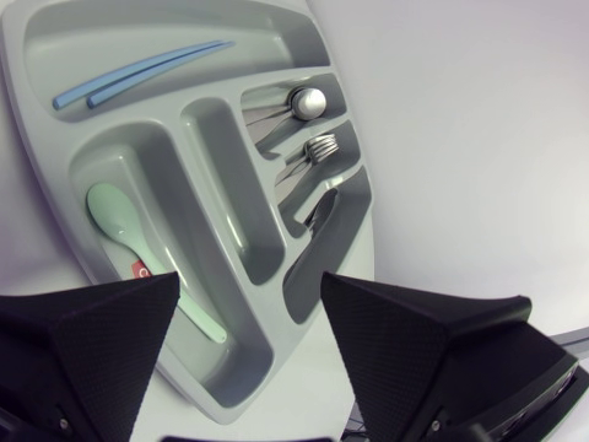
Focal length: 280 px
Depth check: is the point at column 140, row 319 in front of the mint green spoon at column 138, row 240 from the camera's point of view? yep
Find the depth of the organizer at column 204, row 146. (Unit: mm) about 178 millimeters
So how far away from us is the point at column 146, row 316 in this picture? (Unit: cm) about 7 centimeters
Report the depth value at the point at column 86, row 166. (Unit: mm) about 115 millimeters
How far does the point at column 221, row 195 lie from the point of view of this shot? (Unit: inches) about 8 inches
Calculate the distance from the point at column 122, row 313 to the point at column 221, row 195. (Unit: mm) about 142 millimeters
